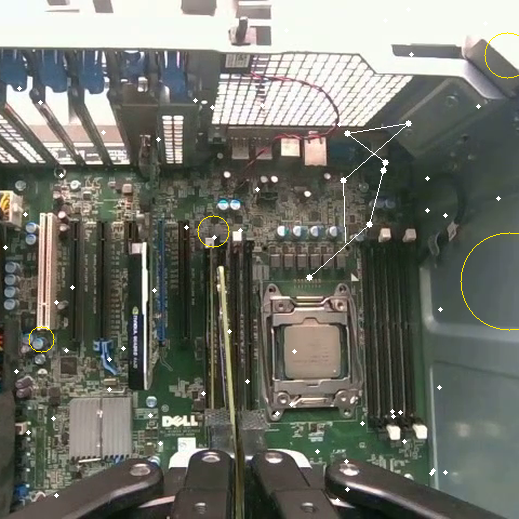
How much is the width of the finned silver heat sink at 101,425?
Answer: 45 mm
